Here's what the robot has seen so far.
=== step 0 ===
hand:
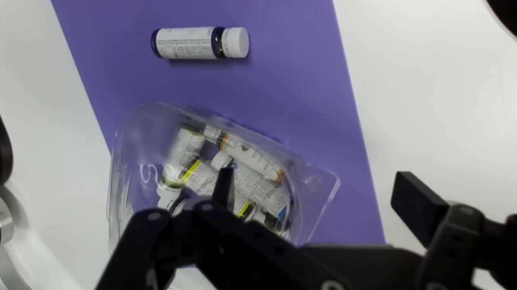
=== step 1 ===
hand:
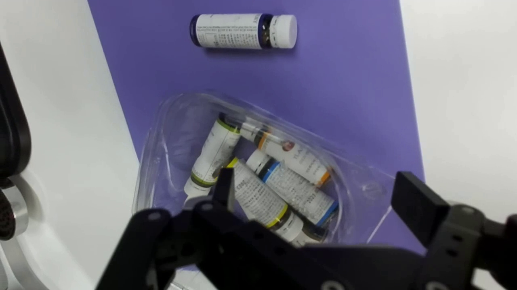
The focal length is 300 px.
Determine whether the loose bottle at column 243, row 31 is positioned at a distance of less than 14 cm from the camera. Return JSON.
{"answer": false}

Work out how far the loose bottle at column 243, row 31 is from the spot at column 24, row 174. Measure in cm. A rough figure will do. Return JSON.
{"answer_cm": 38}

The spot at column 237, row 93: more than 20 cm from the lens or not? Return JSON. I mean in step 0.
{"answer": true}

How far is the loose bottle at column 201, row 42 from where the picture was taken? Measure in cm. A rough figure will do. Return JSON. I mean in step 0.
{"answer_cm": 23}

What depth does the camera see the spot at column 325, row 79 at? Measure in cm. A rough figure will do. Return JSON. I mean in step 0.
{"answer_cm": 23}

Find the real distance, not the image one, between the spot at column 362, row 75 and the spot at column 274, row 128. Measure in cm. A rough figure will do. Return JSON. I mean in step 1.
{"answer_cm": 7}

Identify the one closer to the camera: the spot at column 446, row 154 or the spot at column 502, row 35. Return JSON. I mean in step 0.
{"answer": "spot at column 502, row 35"}

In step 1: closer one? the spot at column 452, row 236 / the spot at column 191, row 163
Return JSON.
{"answer": "spot at column 452, row 236"}

